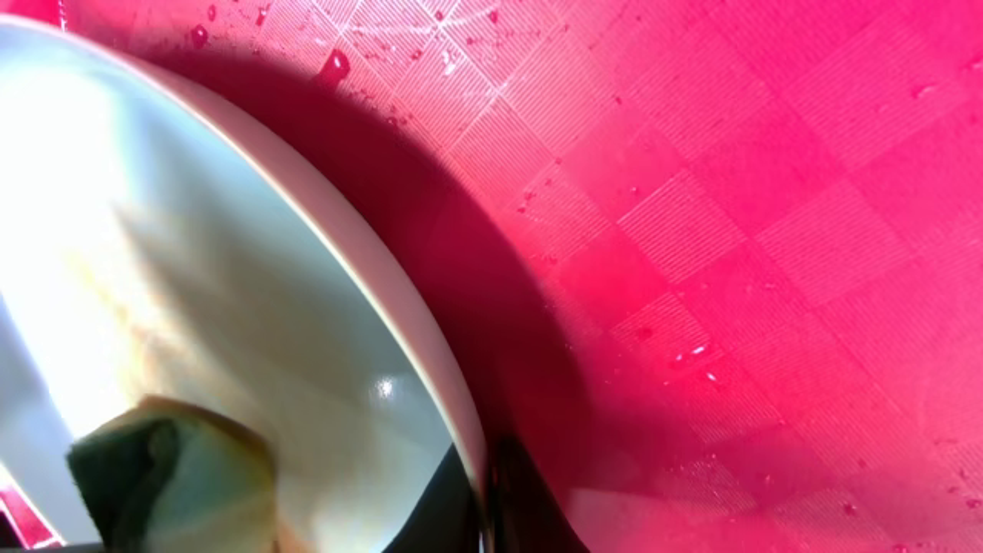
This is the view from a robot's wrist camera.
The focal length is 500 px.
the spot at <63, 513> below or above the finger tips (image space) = below
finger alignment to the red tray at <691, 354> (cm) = 3.1 to the right and 3.0 up
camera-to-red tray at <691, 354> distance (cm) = 7.4
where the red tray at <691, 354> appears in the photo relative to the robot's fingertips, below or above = above
